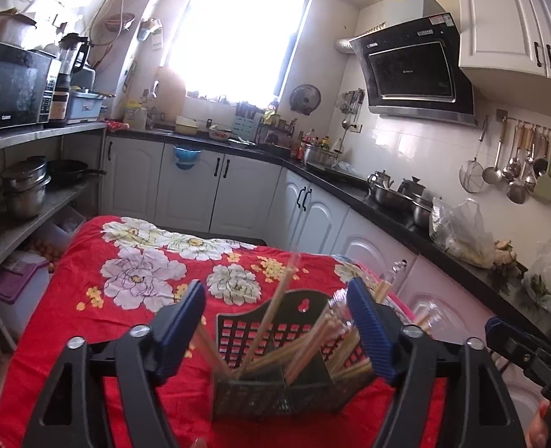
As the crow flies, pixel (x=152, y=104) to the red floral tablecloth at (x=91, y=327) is 1897 millimetres.
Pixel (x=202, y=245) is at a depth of 542 millimetres.
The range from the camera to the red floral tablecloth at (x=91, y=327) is 242 millimetres.
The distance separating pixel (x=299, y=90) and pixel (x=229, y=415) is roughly 2260 millimetres.
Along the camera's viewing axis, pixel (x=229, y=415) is 200 millimetres out.
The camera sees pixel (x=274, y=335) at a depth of 241 millimetres.
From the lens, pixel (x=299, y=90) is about 1932 millimetres away.
